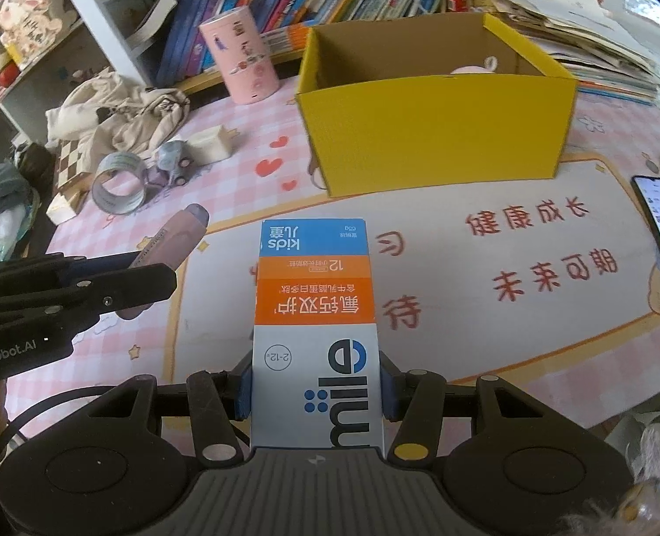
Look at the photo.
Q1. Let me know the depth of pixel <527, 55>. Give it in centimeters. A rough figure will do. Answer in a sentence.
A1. The distance between the lens and pixel <527, 55> is 24 centimeters.

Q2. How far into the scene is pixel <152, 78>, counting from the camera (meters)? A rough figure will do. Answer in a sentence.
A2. The camera sees pixel <152, 78> at a depth of 0.53 meters.

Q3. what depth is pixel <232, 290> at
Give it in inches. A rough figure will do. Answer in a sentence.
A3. Relative to the camera, pixel <232, 290> sits at a depth of 11 inches.

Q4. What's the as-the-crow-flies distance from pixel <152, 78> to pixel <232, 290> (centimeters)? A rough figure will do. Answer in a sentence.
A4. The distance of pixel <152, 78> from pixel <232, 290> is about 56 centimeters.

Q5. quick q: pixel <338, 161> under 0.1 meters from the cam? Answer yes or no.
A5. No.

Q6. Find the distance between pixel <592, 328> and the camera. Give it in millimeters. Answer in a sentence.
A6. The camera sees pixel <592, 328> at a depth of 194 millimeters.

